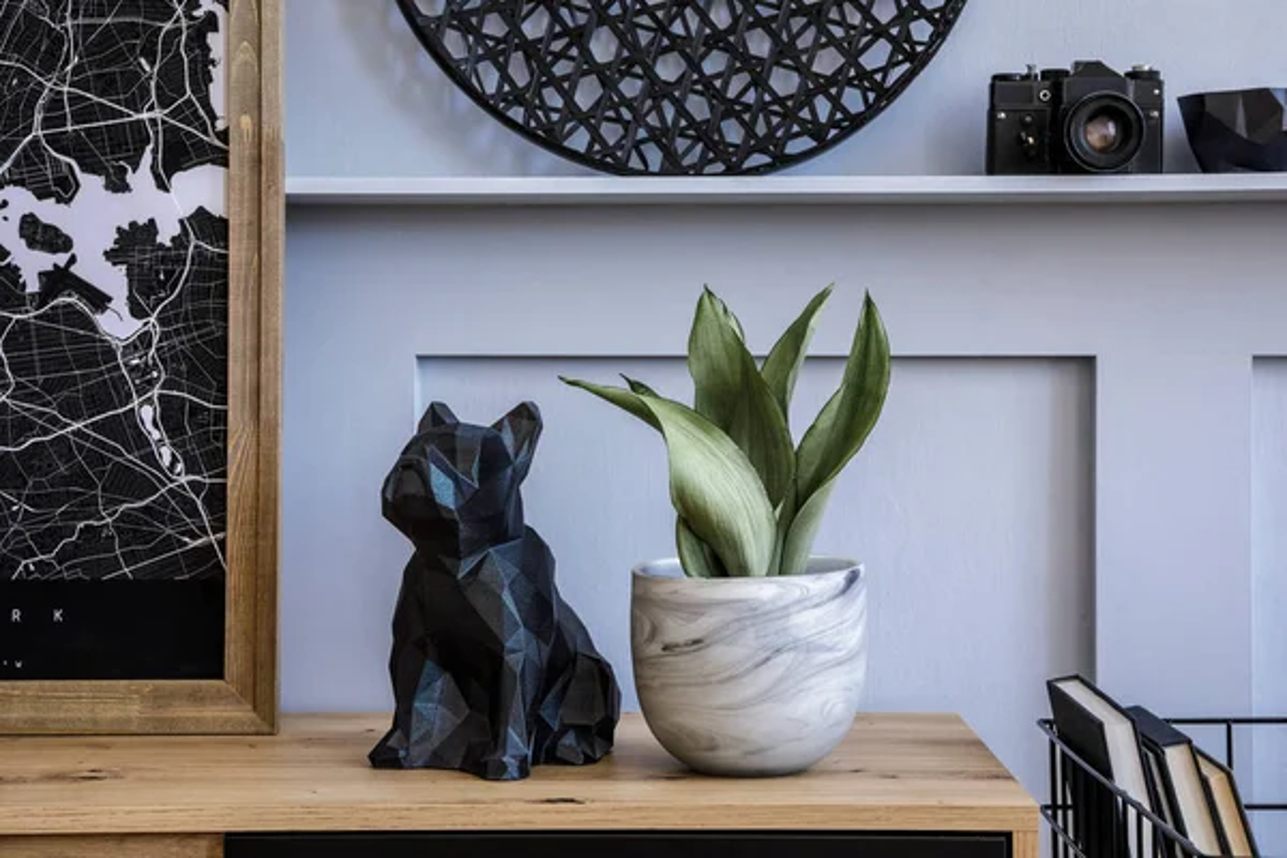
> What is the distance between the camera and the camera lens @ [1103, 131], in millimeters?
1768mm
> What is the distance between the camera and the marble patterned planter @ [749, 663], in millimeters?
1566mm
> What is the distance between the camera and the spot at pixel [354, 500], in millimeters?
1879mm
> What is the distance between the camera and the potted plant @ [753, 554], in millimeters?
1596mm
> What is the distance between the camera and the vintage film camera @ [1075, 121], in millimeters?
1749mm
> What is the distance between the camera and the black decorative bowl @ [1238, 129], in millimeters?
1771mm
